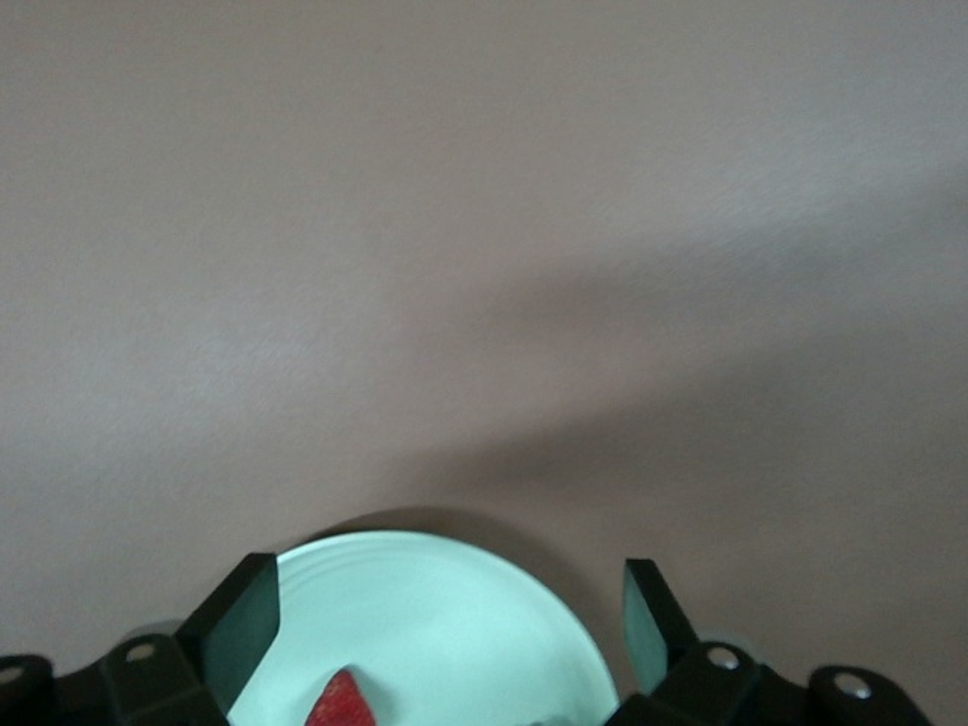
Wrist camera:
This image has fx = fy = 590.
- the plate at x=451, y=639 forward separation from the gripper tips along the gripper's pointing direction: 0.094 meters
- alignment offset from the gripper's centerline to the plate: left 0.007 meters, then down 0.068 meters
